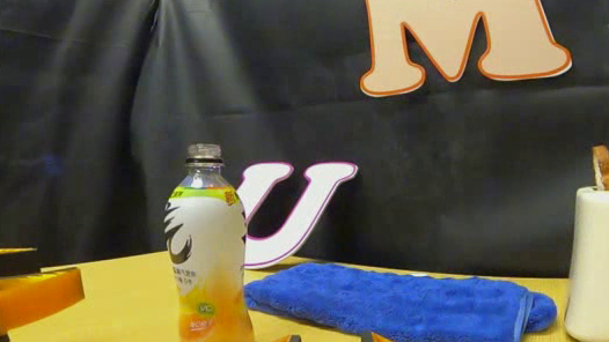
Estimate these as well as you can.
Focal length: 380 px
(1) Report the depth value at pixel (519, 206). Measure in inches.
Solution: Looks like 22.5 in.
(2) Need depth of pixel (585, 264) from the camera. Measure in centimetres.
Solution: Around 28.0 cm.
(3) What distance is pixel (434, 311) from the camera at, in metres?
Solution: It's about 0.374 m away.
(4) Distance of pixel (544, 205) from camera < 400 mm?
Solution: No
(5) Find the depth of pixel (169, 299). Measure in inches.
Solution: 20.4 in, roughly.
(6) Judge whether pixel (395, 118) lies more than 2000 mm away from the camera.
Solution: No
